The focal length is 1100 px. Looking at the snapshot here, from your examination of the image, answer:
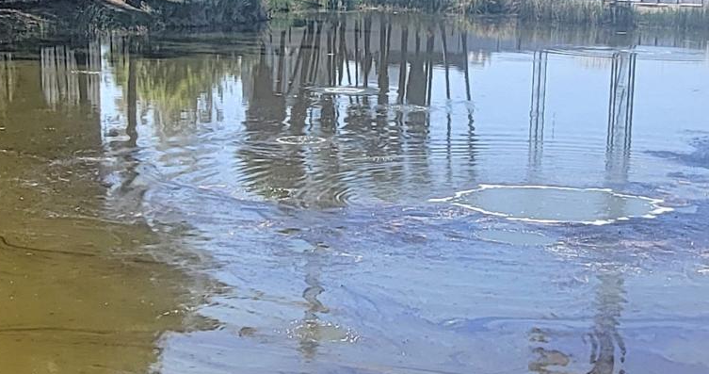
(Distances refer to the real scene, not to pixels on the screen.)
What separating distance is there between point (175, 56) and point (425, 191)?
1217 centimetres

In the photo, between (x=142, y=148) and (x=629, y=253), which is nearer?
(x=629, y=253)

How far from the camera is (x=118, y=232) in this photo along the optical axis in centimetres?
637

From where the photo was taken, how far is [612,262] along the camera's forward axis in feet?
19.7

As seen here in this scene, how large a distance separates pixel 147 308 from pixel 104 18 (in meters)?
21.0

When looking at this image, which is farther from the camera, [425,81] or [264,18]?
[264,18]

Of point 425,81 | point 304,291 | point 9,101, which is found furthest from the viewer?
point 425,81

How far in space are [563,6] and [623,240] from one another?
2797 cm

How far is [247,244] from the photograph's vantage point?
6181 millimetres

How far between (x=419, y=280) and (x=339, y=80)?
999cm

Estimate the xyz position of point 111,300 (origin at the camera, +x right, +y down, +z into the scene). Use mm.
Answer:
(-1148, 539, 5152)

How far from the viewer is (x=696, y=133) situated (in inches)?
423

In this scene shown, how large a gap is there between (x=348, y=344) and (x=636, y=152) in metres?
5.58

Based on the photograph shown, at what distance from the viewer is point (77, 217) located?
6687mm

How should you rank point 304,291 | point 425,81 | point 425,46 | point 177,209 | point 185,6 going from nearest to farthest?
1. point 304,291
2. point 177,209
3. point 425,81
4. point 425,46
5. point 185,6

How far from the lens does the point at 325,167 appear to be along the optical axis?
855cm

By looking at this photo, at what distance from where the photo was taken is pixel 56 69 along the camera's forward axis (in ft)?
51.6

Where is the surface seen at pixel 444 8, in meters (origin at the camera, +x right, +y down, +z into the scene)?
(3.34, -6.61, 40.74)

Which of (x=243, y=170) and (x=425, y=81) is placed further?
(x=425, y=81)

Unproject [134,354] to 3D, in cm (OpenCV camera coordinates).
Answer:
(-91, 69, 451)

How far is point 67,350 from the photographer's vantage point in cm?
452

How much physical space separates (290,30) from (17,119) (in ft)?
57.9

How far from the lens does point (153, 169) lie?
824cm
